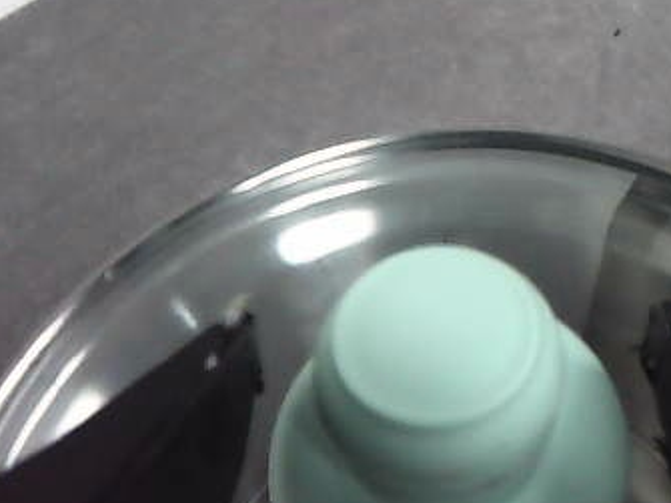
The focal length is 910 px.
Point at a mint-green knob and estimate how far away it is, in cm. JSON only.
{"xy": [449, 427], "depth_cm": 10.0}
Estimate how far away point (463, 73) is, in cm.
44.7
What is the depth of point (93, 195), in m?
0.399
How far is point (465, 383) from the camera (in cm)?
10.4
